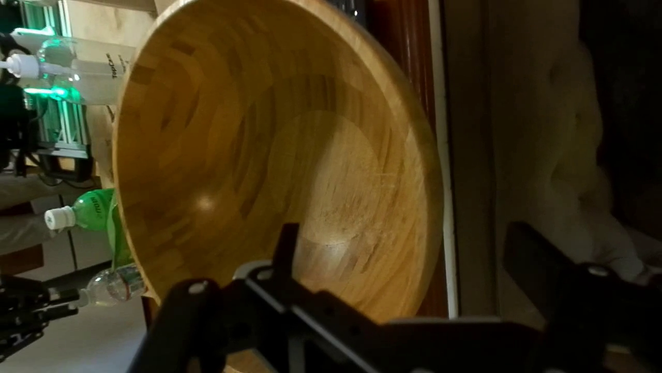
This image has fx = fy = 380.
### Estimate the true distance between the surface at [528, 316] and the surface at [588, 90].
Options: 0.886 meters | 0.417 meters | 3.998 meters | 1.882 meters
0.417 meters

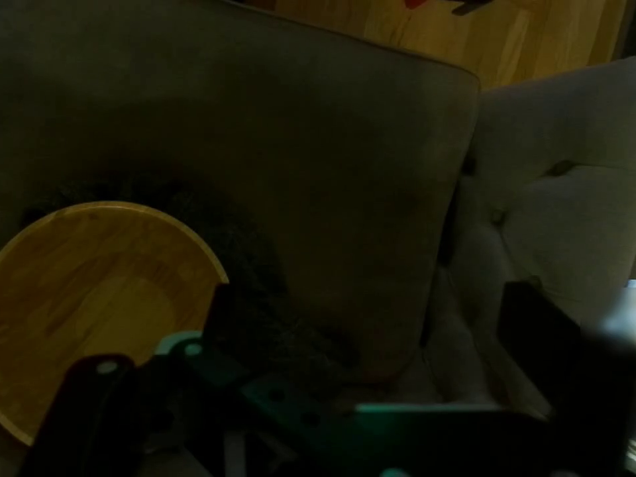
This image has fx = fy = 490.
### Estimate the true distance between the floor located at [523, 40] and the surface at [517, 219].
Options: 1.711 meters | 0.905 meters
0.905 meters

